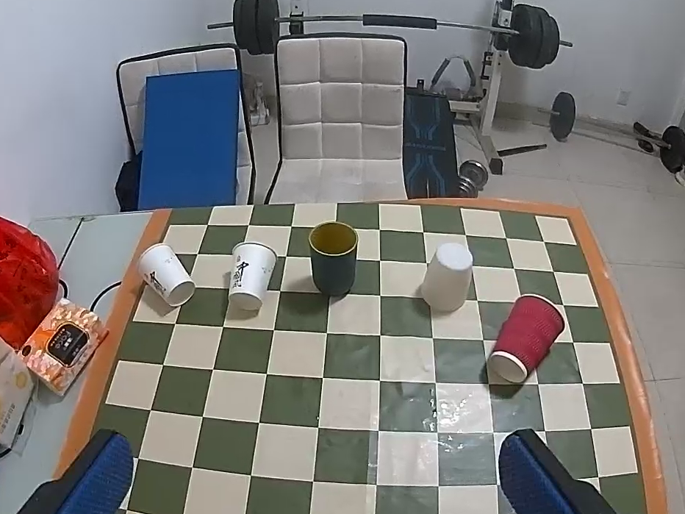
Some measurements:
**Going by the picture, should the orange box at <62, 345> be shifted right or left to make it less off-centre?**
right

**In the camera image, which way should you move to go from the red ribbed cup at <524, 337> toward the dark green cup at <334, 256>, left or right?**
left

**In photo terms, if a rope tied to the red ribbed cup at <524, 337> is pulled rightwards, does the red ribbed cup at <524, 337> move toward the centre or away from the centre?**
away from the centre

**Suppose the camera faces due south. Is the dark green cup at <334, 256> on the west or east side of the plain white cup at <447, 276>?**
east

